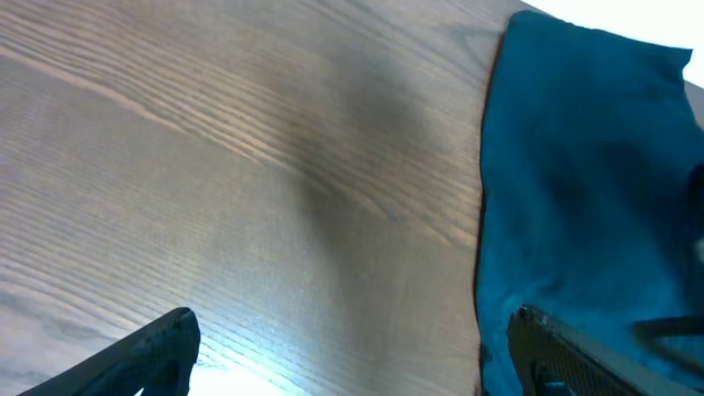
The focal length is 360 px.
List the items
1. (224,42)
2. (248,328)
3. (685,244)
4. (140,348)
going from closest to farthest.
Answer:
1. (140,348)
2. (248,328)
3. (224,42)
4. (685,244)

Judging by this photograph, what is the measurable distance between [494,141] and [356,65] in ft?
0.59

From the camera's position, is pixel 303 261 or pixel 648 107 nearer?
pixel 303 261

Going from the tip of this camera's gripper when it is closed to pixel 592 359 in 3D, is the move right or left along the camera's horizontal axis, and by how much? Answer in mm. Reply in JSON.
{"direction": "right", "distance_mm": 46}

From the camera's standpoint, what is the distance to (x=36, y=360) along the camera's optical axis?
11.27 inches

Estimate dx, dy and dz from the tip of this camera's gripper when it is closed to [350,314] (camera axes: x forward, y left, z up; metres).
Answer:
(0.242, 0.003, -0.075)

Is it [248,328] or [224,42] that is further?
[224,42]

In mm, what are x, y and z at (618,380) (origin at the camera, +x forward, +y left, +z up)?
(61, -46, -31)

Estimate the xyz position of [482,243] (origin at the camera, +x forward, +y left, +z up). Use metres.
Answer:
(0.376, -0.135, -0.047)

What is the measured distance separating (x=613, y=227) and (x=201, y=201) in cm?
44.9

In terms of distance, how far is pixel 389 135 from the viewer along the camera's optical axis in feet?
1.28

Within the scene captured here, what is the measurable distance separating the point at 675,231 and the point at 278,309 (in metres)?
0.46

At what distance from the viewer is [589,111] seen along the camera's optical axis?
0.44m

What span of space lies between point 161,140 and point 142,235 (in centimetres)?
9.4

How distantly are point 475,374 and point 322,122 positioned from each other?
0.30 meters

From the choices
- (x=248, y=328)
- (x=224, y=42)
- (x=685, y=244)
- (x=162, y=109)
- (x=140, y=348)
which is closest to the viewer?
(x=140, y=348)

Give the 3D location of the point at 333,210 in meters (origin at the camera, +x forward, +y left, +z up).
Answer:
(0.359, 0.021, -0.012)

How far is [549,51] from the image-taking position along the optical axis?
0.45m

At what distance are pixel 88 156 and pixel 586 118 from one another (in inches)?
21.60

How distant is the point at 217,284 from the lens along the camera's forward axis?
0.32 meters

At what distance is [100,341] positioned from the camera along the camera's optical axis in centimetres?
29.7

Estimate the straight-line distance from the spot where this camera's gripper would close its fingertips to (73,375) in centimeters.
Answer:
5.9

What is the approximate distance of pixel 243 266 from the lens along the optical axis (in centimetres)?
33.1

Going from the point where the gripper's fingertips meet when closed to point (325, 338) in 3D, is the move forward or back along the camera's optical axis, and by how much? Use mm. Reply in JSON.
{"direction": "forward", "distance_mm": 233}

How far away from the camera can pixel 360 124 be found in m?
0.39

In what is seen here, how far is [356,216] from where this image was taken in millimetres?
362
